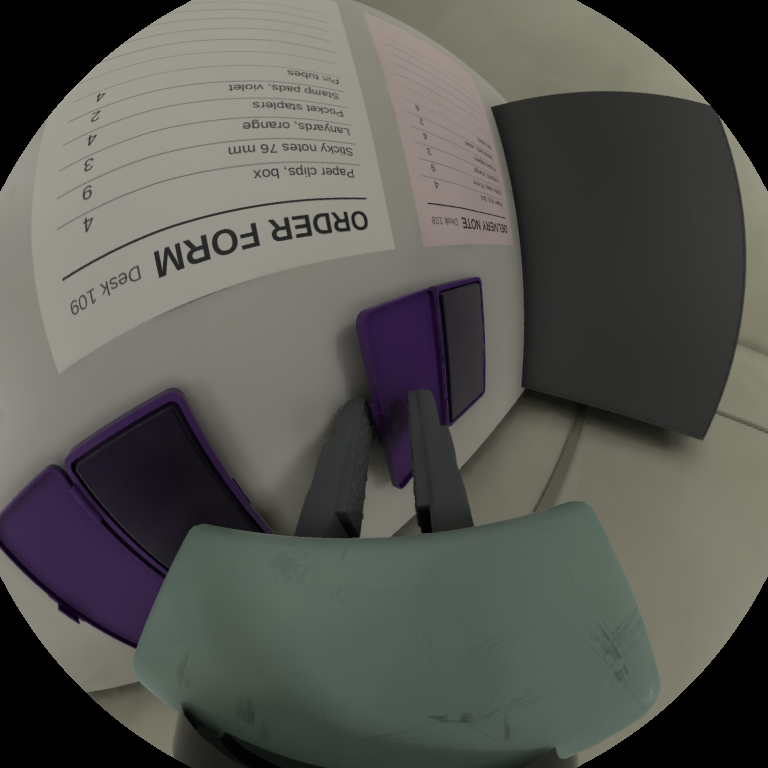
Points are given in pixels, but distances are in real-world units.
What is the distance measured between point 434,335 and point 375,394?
57mm

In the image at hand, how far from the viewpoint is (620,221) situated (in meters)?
0.13

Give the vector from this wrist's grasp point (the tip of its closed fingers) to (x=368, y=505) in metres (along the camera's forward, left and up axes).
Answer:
(0.011, 0.013, -0.072)

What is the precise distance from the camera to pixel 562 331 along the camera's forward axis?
0.23 metres

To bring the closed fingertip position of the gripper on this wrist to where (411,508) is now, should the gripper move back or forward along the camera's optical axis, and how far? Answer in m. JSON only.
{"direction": "forward", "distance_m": 0.047}

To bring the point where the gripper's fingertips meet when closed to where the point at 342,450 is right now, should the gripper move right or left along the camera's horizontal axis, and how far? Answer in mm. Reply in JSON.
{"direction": "left", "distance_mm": 17}

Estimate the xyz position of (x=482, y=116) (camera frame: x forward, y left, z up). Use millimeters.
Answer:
(139, -94, 256)

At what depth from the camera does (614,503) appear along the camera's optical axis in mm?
147

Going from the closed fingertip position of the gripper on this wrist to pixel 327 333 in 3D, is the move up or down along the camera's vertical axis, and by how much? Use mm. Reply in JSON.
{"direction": "up", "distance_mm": 23}

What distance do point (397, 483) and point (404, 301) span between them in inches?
3.57

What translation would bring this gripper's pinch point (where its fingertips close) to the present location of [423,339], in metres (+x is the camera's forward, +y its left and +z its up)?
(-0.003, -0.017, 0.025)

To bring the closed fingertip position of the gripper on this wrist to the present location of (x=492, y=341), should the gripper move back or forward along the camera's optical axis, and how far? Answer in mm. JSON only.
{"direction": "forward", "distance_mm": 74}

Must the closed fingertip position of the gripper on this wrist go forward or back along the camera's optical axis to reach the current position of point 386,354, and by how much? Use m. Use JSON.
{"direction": "back", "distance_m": 0.026}

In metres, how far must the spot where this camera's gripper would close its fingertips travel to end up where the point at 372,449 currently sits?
0.03

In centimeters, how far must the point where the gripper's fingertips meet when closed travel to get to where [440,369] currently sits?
3.5

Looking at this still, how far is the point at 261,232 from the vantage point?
0.238 feet

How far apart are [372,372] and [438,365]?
0.06 m

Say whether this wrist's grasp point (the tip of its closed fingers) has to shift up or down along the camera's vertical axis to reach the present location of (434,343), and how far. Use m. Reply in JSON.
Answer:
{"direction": "up", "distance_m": 0.025}

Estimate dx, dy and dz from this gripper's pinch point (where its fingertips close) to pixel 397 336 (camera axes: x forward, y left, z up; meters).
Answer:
(-0.021, -0.003, 0.023)

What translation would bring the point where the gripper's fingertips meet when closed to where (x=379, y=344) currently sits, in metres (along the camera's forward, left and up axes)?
(-0.030, 0.005, 0.018)
